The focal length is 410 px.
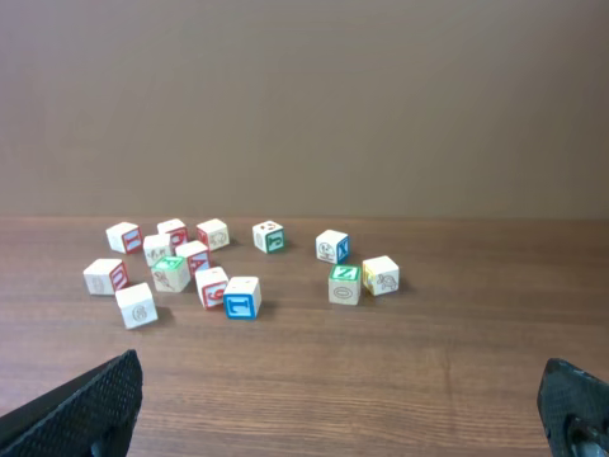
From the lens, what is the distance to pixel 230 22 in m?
0.542

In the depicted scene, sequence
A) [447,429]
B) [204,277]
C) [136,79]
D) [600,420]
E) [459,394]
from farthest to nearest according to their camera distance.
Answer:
[136,79]
[204,277]
[459,394]
[447,429]
[600,420]

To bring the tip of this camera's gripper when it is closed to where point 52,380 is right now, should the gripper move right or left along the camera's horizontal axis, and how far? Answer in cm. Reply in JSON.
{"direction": "left", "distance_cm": 22.0}

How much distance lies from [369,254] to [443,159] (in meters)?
0.184

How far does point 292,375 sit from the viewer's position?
35.0 cm

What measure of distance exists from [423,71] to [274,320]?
1.216 ft

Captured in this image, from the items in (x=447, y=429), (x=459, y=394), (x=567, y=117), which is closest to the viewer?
(x=447, y=429)

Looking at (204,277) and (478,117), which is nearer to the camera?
(204,277)

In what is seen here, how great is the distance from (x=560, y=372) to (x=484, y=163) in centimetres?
54.6

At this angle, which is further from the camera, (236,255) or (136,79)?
(136,79)

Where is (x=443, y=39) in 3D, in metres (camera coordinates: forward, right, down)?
(0.510, 0.178, -0.242)

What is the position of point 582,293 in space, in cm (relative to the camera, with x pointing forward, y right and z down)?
(42.1, 30.4, 7.1)

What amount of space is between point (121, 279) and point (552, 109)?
58.6 centimetres

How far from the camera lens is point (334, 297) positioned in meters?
0.437

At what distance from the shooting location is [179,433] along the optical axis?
30.6 cm

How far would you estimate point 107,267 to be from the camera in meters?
0.479

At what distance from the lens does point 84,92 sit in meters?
0.616

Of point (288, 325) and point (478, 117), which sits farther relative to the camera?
point (478, 117)

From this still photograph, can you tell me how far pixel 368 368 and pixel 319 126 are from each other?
0.357 m

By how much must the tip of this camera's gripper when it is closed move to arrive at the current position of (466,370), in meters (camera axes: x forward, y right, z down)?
(0.243, 0.129, 0.086)

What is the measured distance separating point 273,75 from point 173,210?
0.894 feet

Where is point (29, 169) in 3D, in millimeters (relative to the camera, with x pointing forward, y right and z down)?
(687, -433, -94)

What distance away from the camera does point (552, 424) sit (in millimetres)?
85

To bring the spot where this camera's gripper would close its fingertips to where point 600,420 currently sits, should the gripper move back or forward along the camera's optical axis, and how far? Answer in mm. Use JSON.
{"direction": "back", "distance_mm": 26}

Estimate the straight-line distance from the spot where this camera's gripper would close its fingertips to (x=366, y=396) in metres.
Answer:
0.251

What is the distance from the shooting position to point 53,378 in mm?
368

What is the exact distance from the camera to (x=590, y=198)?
1.869 feet
